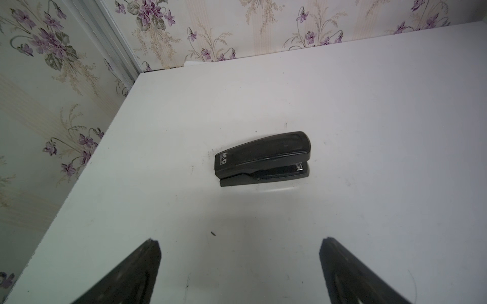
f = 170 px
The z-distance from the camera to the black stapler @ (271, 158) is 17 cm.
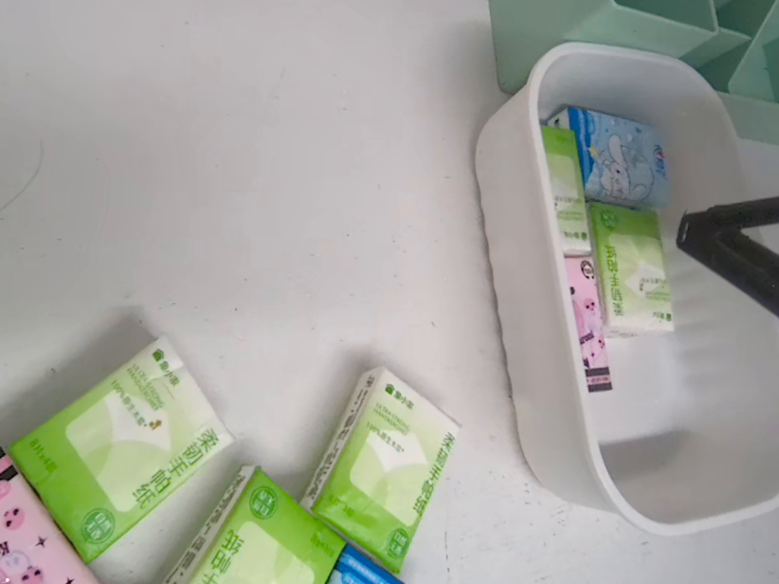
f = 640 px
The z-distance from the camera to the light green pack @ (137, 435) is 26 cm.
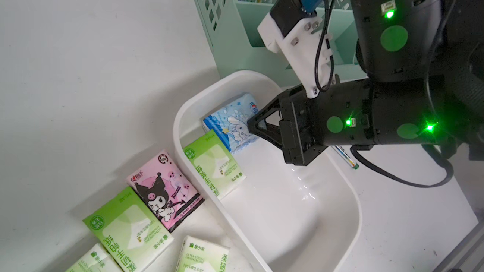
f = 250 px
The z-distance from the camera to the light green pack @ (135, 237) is 25 cm.
